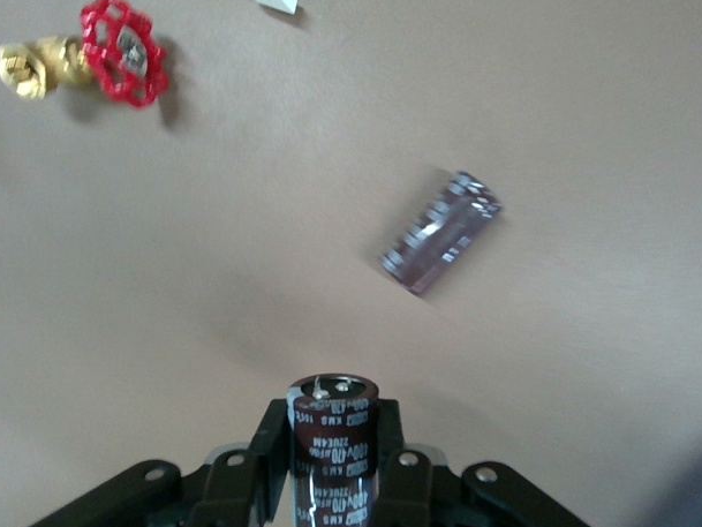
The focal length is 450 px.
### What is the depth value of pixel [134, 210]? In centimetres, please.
Roughly 26.5 cm.

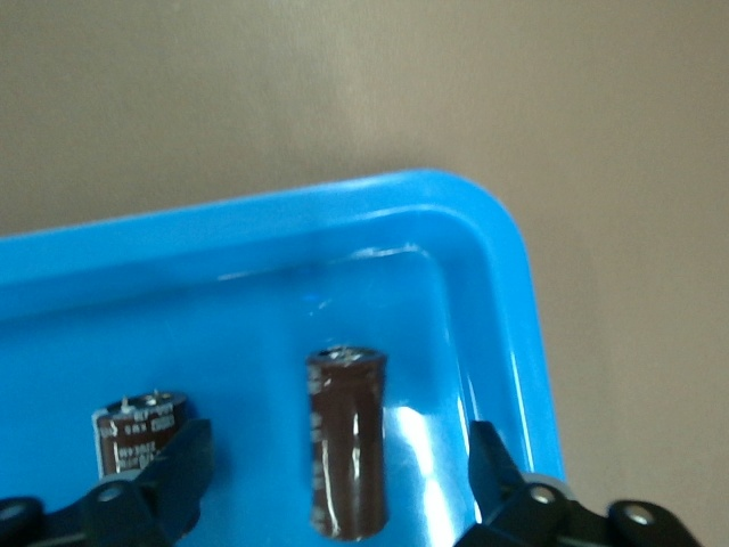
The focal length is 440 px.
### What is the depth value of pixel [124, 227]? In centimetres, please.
Roughly 13.6 cm.

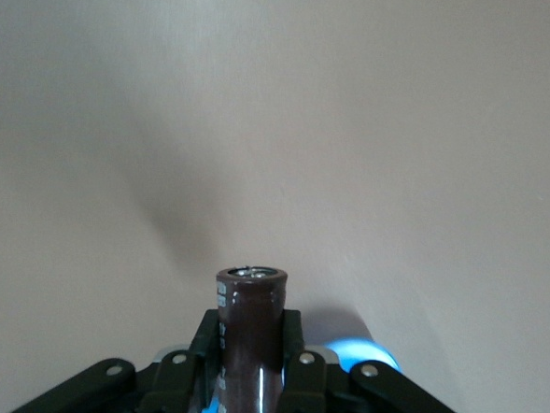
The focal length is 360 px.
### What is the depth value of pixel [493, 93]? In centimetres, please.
Roughly 25.8 cm.

